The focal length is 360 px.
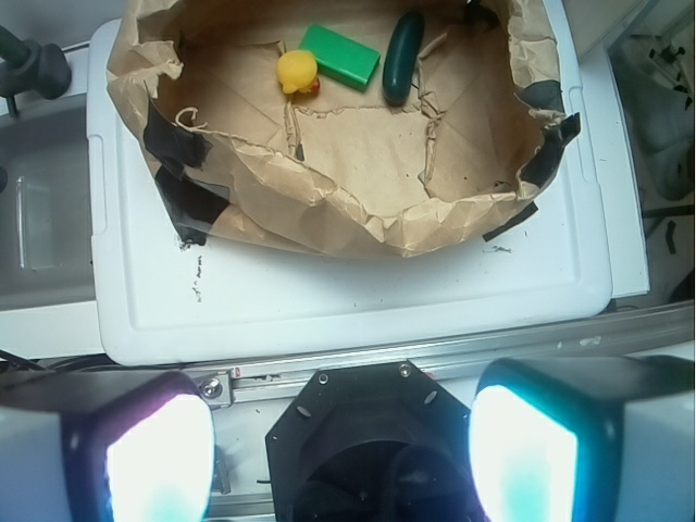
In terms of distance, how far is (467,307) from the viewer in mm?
277

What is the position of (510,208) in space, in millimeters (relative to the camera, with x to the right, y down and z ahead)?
(96, -31, 189)

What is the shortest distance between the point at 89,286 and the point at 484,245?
12.82 inches

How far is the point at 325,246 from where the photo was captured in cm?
20.3

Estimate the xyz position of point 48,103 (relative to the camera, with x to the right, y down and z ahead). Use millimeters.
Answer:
(-254, -146, 297)

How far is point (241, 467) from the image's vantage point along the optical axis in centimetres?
27.3

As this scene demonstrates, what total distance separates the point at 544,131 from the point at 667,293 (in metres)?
0.228

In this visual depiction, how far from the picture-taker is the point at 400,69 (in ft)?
0.860

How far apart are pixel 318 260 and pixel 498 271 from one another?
142 millimetres

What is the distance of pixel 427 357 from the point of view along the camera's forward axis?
10.85 inches

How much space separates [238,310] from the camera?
278 millimetres

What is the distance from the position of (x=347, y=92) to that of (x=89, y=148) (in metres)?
0.218

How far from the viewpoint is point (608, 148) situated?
281 millimetres

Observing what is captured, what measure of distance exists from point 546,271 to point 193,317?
281mm

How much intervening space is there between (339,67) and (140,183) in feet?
0.596

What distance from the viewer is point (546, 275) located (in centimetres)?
27.8

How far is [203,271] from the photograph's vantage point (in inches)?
10.99

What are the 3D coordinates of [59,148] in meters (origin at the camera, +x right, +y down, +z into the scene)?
(-0.239, -0.104, 0.298)
